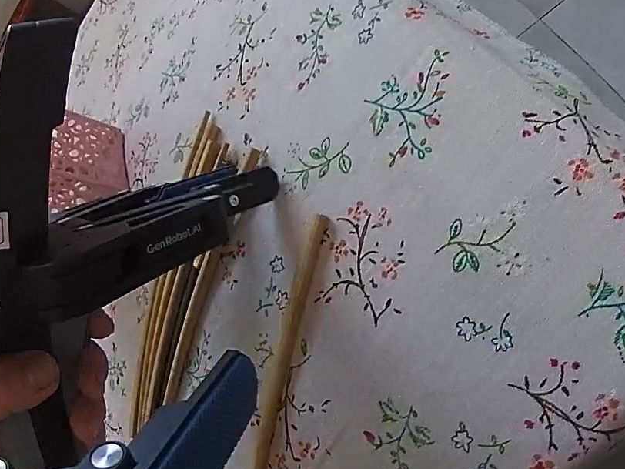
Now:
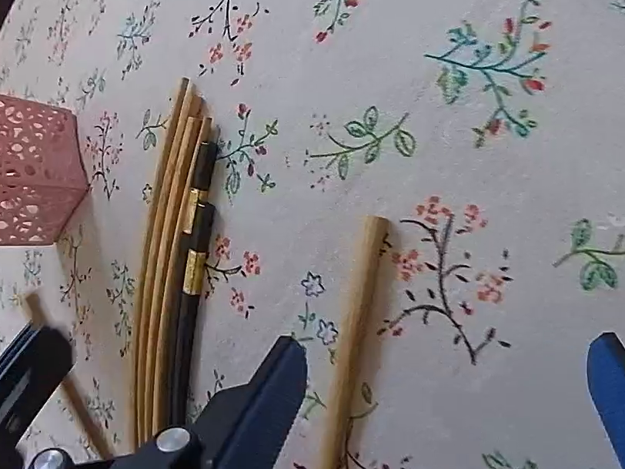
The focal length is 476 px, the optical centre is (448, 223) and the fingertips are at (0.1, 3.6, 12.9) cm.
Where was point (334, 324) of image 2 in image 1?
[287, 294]
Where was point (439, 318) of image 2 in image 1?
[355, 290]
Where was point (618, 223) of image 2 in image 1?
[482, 222]
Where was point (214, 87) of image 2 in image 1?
[227, 119]
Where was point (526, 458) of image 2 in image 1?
[410, 406]
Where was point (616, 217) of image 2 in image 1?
[481, 217]
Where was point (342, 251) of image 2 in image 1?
[298, 240]
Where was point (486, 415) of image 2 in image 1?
[383, 368]
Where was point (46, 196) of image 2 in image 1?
[94, 192]
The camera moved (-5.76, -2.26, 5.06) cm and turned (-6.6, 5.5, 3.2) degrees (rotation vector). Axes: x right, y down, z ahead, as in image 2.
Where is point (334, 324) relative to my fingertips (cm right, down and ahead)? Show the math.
Match in image 1: (287, 294)
Lens distortion: small
With the camera's turn undone = (287, 294) rotated by (6.6, -5.5, -3.2) degrees = (239, 251)
Parallax in x = 239 - 334 = -95 px
Pixels from centre = 239 - 448 = -209 px
Depth = (focal length * move right - pixels from centre * move ahead) / parallax = (476 * (-5.76) - (-209) * 5.06) / (-95) = (-2741.76 - (-1057.54)) / (-95) = -1684.22 / (-95) = 17.7 cm
Right of the camera: about -4.4 cm
Down from the camera: about 3.9 cm
From the fingertips = (right, down, depth) - fingertips = (-4.4, 3.9, 17.7) - (0.1, 3.6, 12.9) = (-4.5, 0.3, 4.8) cm
Would closing now pinch that exact spot? no
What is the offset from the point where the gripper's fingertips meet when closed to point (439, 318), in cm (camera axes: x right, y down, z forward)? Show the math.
Match in image 1: (355, 290)
Lens distortion: small
With the camera's turn undone = (355, 290) rotated by (6.6, -5.5, -3.2) degrees = (310, 242)
Parallax in x = 310 - 439 = -129 px
Pixels from centre = 310 - 448 = -138 px
Depth = (focal length * move right - pixels from centre * move ahead) / parallax = (476 * (-5.76) - (-138) * 5.06) / (-129) = (-2741.76 - (-698.28)) / (-129) = -2043.48 / (-129) = 15.8 cm
Right of the camera = (x - centre x) * depth / focal length = (439 - 448) * 15.8 / 476 = -0.3 cm
Down from the camera = (y - centre y) * depth / focal length = (318 - 223) * 15.8 / 476 = 3.2 cm
From the fingertips = (right, down, depth) - fingertips = (-0.3, 3.2, 15.8) - (0.1, 3.6, 12.9) = (-0.4, -0.4, 2.9) cm
Would closing now pinch that exact spot? no
